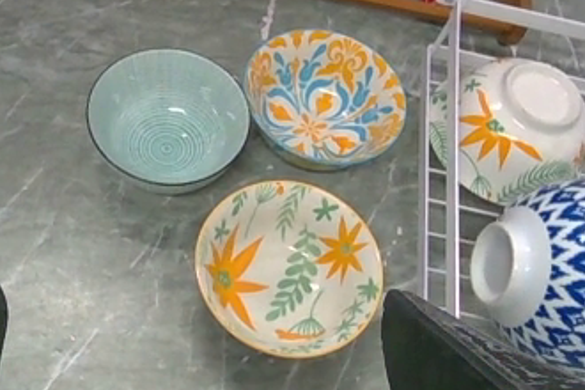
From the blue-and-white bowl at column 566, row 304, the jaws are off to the left as seen in the photo.
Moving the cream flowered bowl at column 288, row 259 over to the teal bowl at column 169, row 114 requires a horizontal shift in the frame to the left.
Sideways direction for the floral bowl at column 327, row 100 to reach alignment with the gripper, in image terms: left.
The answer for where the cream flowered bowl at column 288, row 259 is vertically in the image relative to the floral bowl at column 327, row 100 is down.
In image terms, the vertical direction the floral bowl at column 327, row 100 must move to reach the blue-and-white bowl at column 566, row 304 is down.
